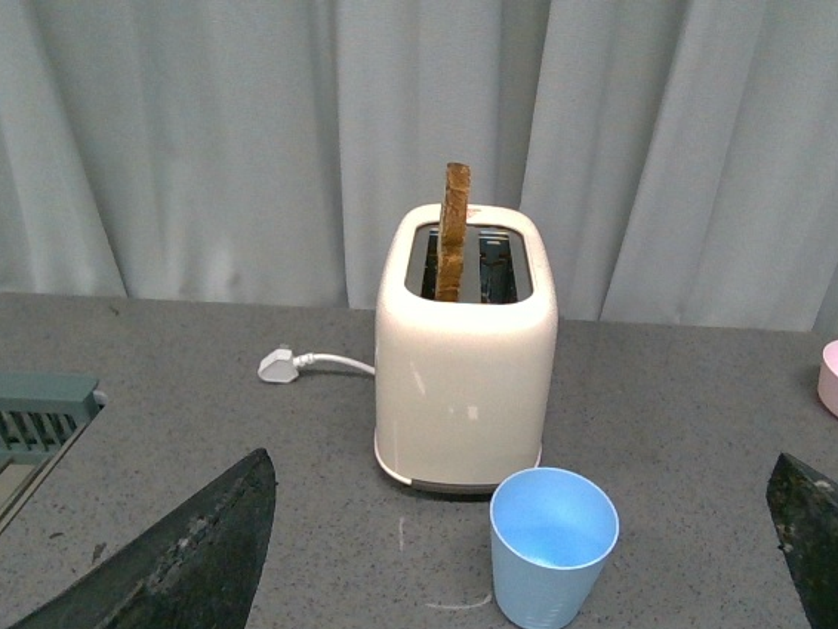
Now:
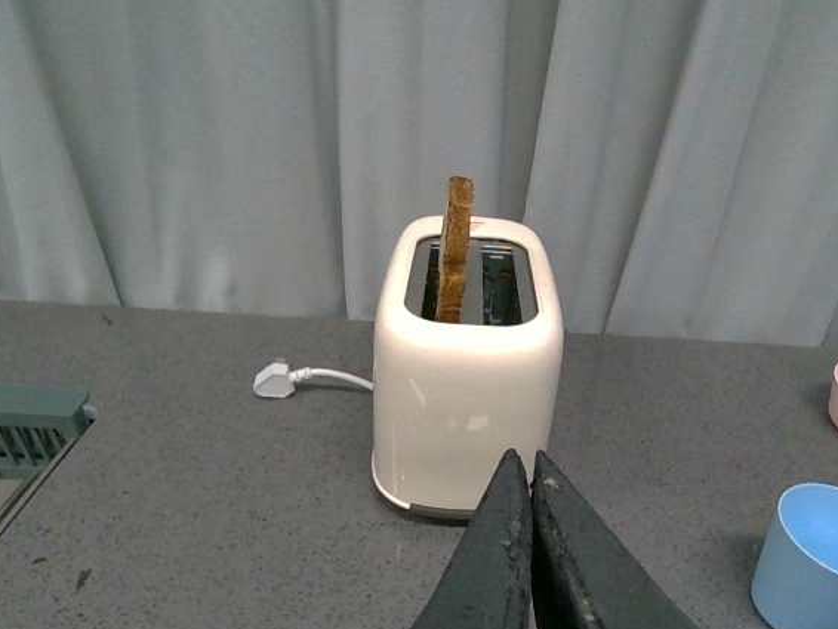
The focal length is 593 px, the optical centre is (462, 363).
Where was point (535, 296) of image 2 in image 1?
[530, 279]
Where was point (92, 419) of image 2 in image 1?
[102, 404]
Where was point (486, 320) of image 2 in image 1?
[483, 302]
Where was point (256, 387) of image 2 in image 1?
[261, 372]
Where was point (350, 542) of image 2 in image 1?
[354, 517]
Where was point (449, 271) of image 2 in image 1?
[447, 252]
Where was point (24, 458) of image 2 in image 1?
[36, 443]
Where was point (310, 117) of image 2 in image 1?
[311, 110]
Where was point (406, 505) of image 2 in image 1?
[408, 481]
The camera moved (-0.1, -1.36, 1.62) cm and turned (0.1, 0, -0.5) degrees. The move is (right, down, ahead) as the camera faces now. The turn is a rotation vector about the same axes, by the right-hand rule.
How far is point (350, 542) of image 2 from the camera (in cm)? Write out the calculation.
Same point in image 1: (354, 517)
Lens distortion: small
Without the rotation = (354, 517) rotated by (-0.1, 0, 0.5) degrees = (353, 517)
Disparity in y = 517 − 542 = -25 px
Pixels from centre = 517 − 363 = 154 px
Depth = (focal length × move down − pixels from centre × move ahead) / disparity = (593 × (-1.36) − 154 × 1.62) / (-25) = (-806.48 − 249.48) / (-25) = -1055.96 / (-25) = 42.2 cm
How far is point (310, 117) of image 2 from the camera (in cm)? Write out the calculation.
Same point in image 1: (311, 110)
Lens distortion: small
Without the rotation = (311, 110) rotated by (-0.1, 0, 0.5) degrees = (313, 110)
Disparity in y = 110 − 117 = -7 px, too small to triangulate
Depth by eye ≈ 57.0 cm
